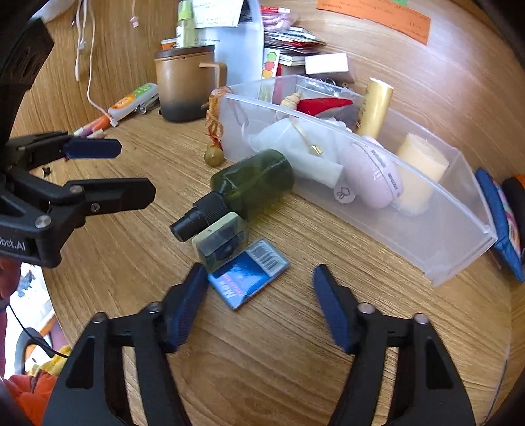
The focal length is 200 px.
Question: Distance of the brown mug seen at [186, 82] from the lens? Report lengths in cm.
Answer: approx. 21.3 cm

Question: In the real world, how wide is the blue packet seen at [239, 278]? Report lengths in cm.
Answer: approx. 2.6 cm

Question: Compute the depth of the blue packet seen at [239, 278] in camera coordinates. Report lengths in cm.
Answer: approx. 11.9 cm

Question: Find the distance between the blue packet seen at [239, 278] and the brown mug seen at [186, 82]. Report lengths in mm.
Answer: approx. 251 mm

